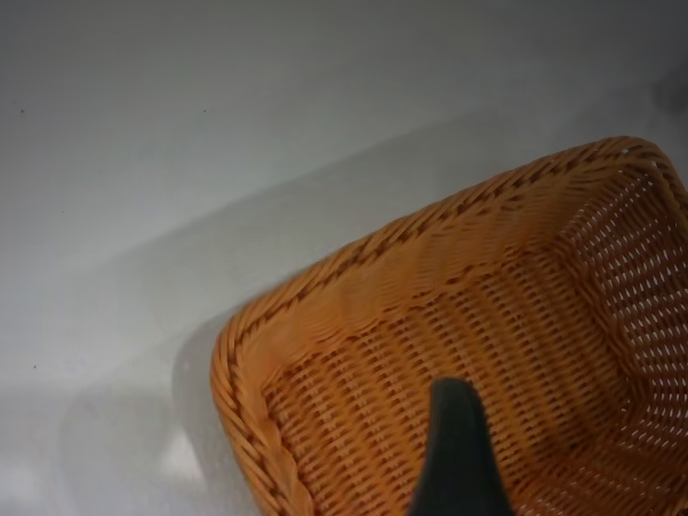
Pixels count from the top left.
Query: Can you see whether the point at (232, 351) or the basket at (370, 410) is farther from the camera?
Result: basket at (370, 410)
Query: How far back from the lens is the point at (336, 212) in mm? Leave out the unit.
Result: 444
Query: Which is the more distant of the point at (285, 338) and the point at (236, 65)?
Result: point at (236, 65)
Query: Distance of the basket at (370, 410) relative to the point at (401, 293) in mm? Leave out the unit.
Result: 70
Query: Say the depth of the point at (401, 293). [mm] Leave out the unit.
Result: 409
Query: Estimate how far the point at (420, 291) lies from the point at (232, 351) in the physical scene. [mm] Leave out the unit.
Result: 145
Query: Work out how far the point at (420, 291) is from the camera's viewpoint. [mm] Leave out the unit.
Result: 419
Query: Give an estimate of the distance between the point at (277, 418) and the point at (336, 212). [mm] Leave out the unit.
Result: 135
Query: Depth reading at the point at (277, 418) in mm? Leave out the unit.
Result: 386
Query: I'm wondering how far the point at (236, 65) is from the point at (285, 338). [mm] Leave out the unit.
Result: 186
